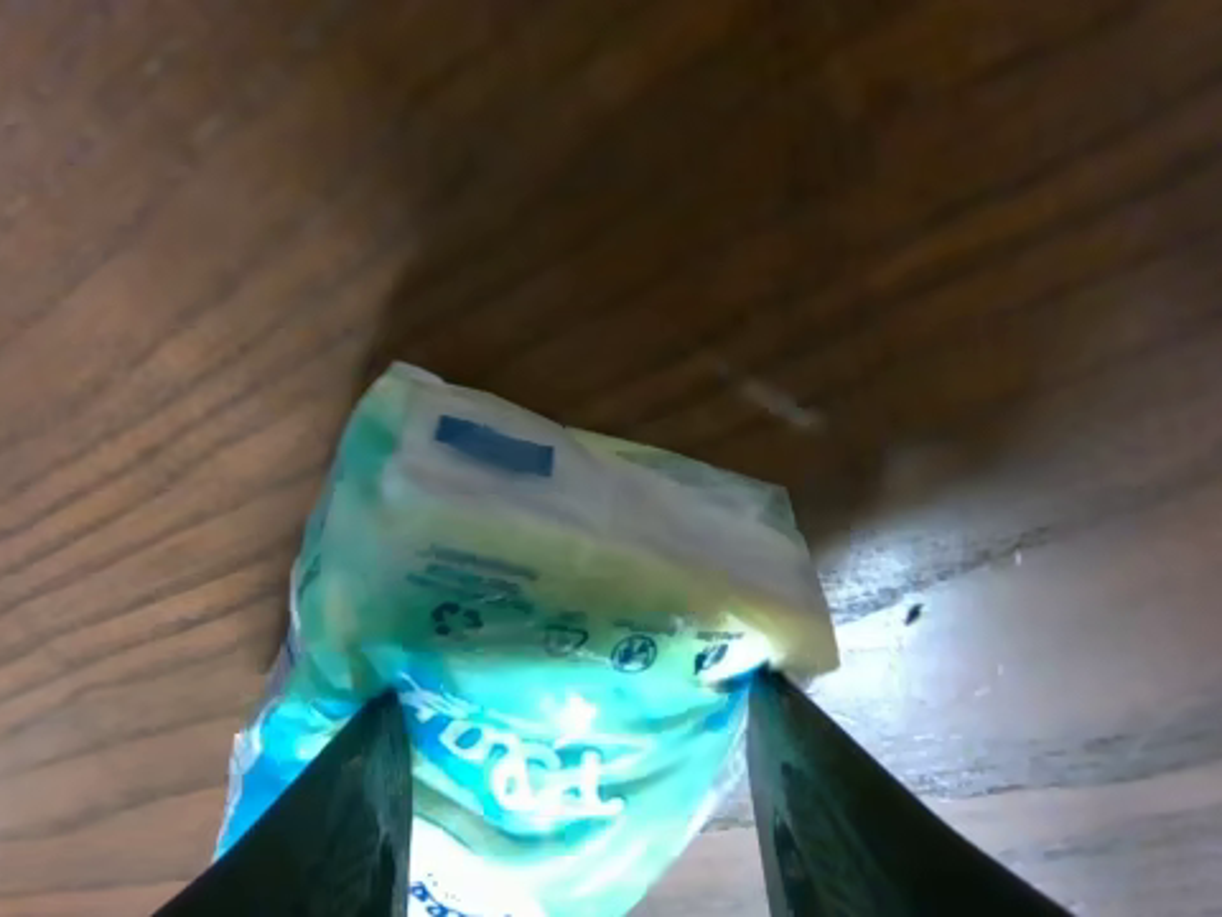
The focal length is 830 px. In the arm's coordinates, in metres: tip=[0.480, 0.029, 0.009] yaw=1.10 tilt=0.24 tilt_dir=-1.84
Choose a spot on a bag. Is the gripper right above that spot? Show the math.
Bag: at (556, 582)
Spot straight below the gripper: (555, 757)
Offset right in the picture: about -0.001 m
Offset up in the picture: about 0.025 m
Picture right, in the arm's axes = (cos(yaw), sin(yaw)) = (cos(1.10), sin(1.10)) = (0.454, 0.891)
Picture up, in the arm's axes = (-sin(yaw), cos(yaw)) = (-0.891, 0.454)
Move = offset right * picture right + offset up * picture up = -0.001 * (0.454, 0.891) + 0.025 * (-0.891, 0.454) = (-0.023, 0.010) m
Goal = tip + move = (0.480, 0.029) + (-0.023, 0.010) = (0.457, 0.039) m
Distance to move = sqrt((-0.023)^2 + 0.010^2) = 0.025 m
Lined up (within 0.02 m)? 0.025 >= 0.02, so no
